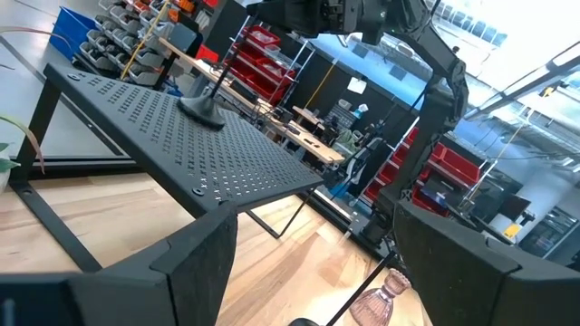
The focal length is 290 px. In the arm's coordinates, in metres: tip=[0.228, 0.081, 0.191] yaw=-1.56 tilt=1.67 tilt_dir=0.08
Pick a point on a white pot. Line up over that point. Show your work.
White pot: at (4, 175)
Spot straight below the gripper: below the picture
Offset right in the picture ~ -0.232 m
Offset up in the picture ~ 0.185 m
Picture right, in the arm's axes = (cos(yaw), sin(yaw)) = (cos(-1.56), sin(-1.56)) = (0.011, -1.000)
Picture up, in the arm's axes = (-sin(yaw), cos(yaw)) = (1.000, 0.011)
Move = offset right * picture right + offset up * picture up = -0.232 * (0.011, -1.000) + 0.185 * (1.000, 0.011) = (0.182, 0.234) m
Goal = tip + move = (0.228, 0.081) + (0.182, 0.234) = (0.410, 0.315) m
Distance to move = sqrt(0.182**2 + 0.234**2) = 0.296 m
Lined up to begin with (within 0.02 m)? 0.296 >= 0.02, so no
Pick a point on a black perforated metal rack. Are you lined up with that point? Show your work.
Black perforated metal rack: at (214, 167)
Spot straight below the gripper: below the picture
Offset right in the picture ~ -0.058 m
Offset up in the picture ~ 0.170 m
Picture right, in the arm's axes = (cos(yaw), sin(yaw)) = (cos(-1.56), sin(-1.56)) = (0.011, -1.000)
Picture up, in the arm's axes = (-sin(yaw), cos(yaw)) = (1.000, 0.011)
Move = offset right * picture right + offset up * picture up = -0.058 * (0.011, -1.000) + 0.170 * (1.000, 0.011) = (0.169, 0.060) m
Goal = tip + move = (0.228, 0.081) + (0.169, 0.060) = (0.397, 0.141) m
Distance to move = sqrt(0.169**2 + 0.060**2) = 0.179 m
Lined up (within 0.02 m)? 0.179 >= 0.02, so no
